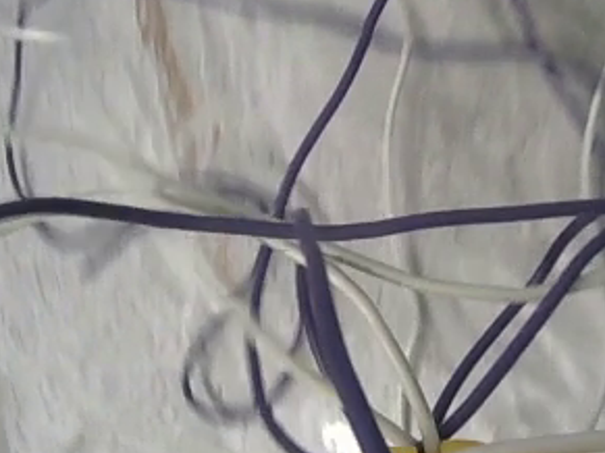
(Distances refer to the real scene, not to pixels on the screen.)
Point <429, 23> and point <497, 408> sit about 8.6 cm from each other.
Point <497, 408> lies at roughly 16.2 cm from the camera.
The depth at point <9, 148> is 26.2 cm.
